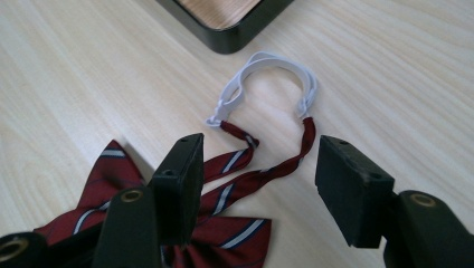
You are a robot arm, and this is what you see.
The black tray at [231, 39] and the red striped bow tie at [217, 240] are 12.9cm apart.
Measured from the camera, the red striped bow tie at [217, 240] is 14.2cm away.
